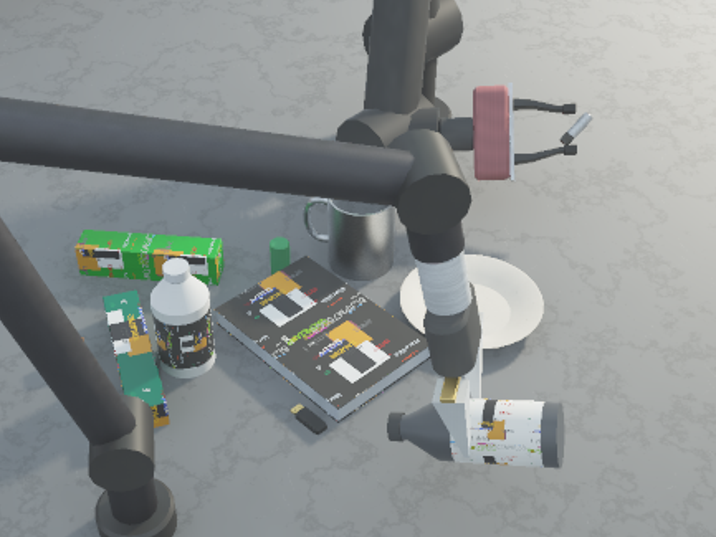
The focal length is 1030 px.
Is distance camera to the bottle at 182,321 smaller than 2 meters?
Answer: yep
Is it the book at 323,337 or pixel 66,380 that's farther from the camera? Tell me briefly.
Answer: Looks like the book at 323,337.
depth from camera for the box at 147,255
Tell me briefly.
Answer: The box at 147,255 sits about 1.33 meters away.
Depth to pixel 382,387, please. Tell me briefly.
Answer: The depth is 1.21 meters.
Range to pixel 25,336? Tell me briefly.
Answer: The depth is 0.84 meters.
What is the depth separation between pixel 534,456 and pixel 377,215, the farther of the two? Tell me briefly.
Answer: Just about 0.29 meters.
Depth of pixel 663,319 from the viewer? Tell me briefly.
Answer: The depth is 1.31 meters.
